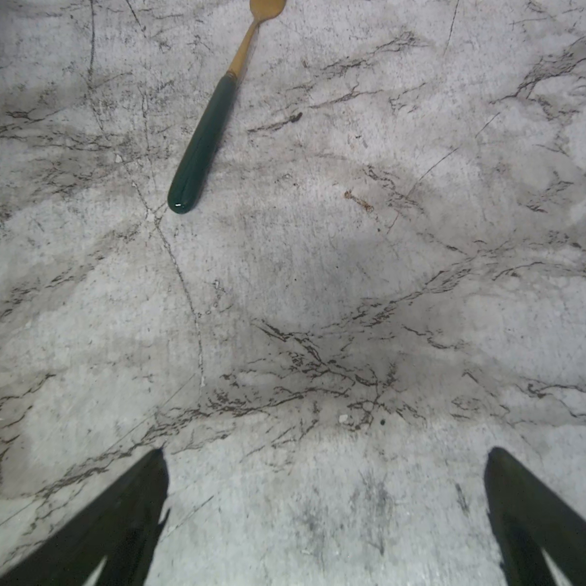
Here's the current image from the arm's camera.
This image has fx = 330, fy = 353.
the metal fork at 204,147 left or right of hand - Left
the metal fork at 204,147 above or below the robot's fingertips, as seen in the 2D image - Above
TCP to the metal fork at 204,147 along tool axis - 14.0 centimetres
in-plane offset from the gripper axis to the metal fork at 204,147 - 7.3 centimetres to the left, 6.9 centimetres up
